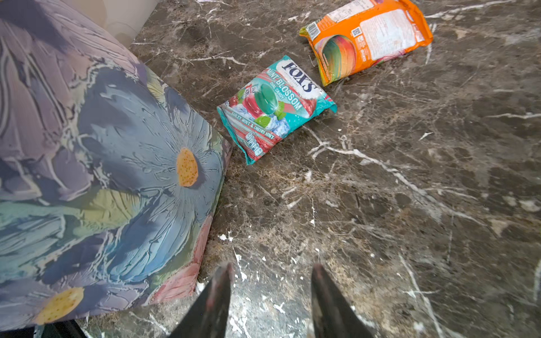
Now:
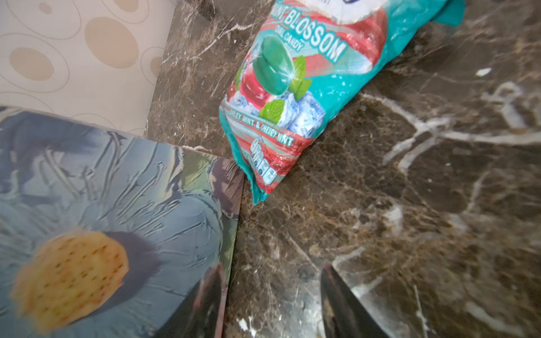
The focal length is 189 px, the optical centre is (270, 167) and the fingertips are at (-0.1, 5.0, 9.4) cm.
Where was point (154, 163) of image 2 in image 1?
[202, 129]
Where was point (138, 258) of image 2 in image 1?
[200, 172]
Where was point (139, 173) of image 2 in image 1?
[198, 132]
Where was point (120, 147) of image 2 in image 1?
[193, 115]
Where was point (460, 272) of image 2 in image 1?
[325, 191]
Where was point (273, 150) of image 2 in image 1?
[262, 139]
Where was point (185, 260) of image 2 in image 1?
[210, 185]
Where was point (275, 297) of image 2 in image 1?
[248, 217]
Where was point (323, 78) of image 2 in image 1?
[291, 114]
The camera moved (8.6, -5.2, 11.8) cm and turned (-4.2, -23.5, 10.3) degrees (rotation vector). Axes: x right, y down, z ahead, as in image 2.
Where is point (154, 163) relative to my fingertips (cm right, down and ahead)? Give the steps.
Same point in image 1: (202, 129)
Lens distortion: small
With the camera's turn undone = (202, 129) rotated by (4.2, 23.5, -10.3) degrees = (275, 123)
Shift in x = 275 − 154 = 121 px
Pixels from centre = 275 − 270 = 5 px
Depth = (focal length × move right − pixels from centre × move ahead) / shift = (189 × 8.6 − 5 × 11.8) / 121 = (1625.4 − 59) / 121 = 1566.4 / 121 = 12.9 cm
Right of the camera = (x − centre x) × depth / focal length = (154 − 270) × 12.9 / 189 = -7.9 cm
Down from the camera = (y − centre y) × depth / focal length = (163 − 167) × 12.9 / 189 = -0.3 cm
Offset = (right, down, depth) − fingertips = (-7.9, -0.3, 12.9) − (-0.1, 5.0, 9.4) = (-7.8, -5.3, 3.5) cm
Between the fingers? no
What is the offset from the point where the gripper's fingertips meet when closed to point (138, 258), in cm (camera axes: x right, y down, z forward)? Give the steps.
Same point in image 1: (200, 172)
Lens distortion: small
With the camera's turn undone = (200, 172) rotated by (4.2, 23.5, -10.3) degrees = (281, 163)
Shift in x = 281 − 138 = 143 px
Pixels from centre = 281 − 270 = 11 px
Depth = (focal length × move right − pixels from centre × move ahead) / shift = (189 × 8.6 − 11 × 11.8) / 143 = (1625.4 − 129.8) / 143 = 1495.6 / 143 = 10.5 cm
Right of the camera ≈ -7.3 cm
Down from the camera ≈ 4.7 cm
Offset = (right, down, depth) − fingertips = (-7.3, 4.7, 10.5) − (-0.1, 5.0, 9.4) = (-7.2, -0.3, 1.1) cm
Between the fingers? no
